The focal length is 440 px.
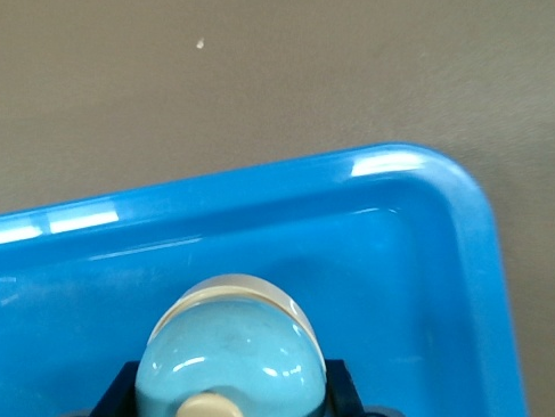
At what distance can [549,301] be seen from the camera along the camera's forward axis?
0.630 ft

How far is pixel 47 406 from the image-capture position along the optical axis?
0.654 feet

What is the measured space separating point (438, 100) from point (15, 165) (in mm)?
195

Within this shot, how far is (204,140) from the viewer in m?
0.198

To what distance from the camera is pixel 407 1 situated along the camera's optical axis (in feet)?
0.638

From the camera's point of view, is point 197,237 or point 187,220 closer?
point 187,220

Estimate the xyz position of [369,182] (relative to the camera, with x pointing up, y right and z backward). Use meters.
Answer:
(0.009, 0.034, -0.163)

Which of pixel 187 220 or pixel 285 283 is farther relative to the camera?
pixel 285 283

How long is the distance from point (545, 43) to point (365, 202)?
0.341 feet

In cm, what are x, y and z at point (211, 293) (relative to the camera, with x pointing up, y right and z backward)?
(-2.8, -2.2, -14.6)

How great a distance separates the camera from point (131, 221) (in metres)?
0.165

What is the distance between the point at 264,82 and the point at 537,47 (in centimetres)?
11.7

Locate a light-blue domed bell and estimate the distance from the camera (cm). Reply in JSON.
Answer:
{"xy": [231, 382], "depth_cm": 11.6}

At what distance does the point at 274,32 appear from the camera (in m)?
0.197

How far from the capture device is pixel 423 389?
0.627 ft

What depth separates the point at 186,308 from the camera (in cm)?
13.9

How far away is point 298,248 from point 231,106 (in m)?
0.070

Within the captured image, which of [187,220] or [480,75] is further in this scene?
[480,75]
